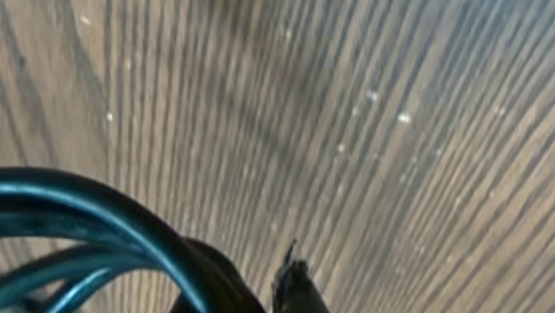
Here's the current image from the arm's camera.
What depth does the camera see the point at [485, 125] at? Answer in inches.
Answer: 6.5 in
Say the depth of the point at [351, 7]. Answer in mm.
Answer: 146 mm
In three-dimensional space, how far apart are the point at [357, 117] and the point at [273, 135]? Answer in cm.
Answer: 2.4 cm
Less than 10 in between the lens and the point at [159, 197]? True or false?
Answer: True
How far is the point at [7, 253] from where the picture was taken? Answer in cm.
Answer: 24.1 cm
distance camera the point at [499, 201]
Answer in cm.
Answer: 18.4 cm
